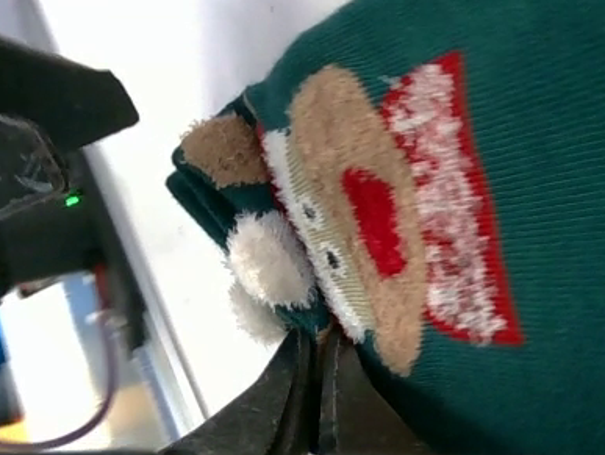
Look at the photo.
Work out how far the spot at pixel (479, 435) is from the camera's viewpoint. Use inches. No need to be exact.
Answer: 4
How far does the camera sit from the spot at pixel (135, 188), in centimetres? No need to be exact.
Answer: 34
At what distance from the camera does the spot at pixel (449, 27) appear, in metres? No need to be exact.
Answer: 0.08
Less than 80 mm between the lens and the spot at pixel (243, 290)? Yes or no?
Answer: no
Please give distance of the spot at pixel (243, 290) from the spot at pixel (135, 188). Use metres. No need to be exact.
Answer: 0.22
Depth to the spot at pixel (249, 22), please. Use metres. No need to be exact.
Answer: 0.17
